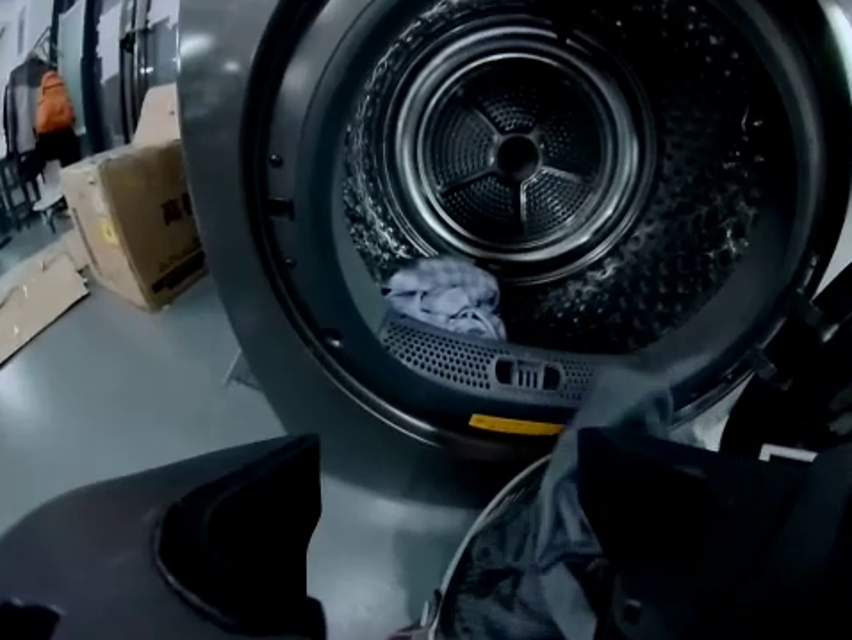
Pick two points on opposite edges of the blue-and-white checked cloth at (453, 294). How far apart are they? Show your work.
Physical size ≈ 14.0 cm
Edges: (391, 277), (497, 307)
Size in pixels = √((497 - 391)² + (307 - 277)²) = 110 px
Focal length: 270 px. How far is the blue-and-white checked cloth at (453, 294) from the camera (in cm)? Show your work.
Depth = focal length × physical size / size in pixels = 270 × 14.0 / 110 = 34.4 cm
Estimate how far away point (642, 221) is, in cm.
47.7
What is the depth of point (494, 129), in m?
0.490
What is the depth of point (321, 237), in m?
0.164
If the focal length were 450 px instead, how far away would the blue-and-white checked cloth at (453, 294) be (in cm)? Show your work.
Depth = focal length × physical size / size in pixels = 450 × 14.0 / 110 = 57.3 cm
